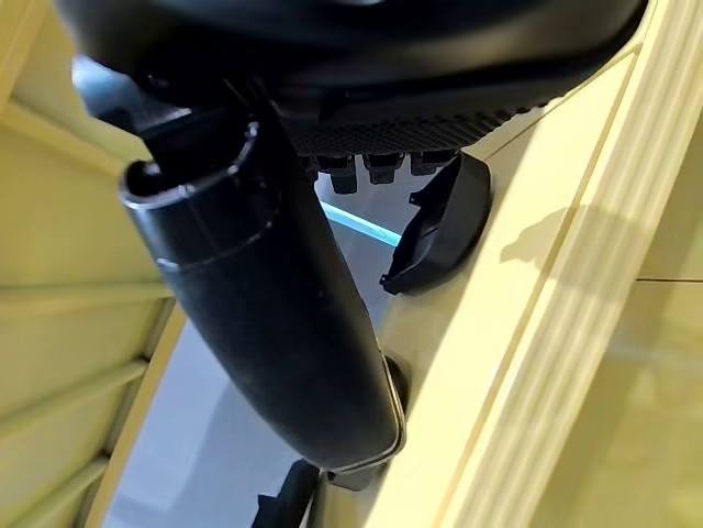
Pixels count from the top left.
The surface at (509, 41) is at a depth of 4.8 centimeters.
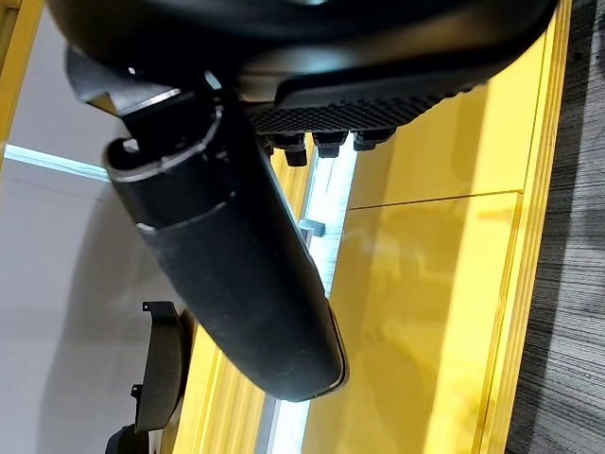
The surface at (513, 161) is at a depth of 43.1 centimeters.
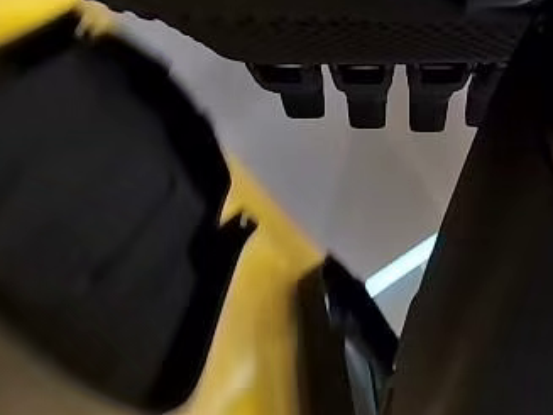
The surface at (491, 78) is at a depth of 7.6 centimeters.
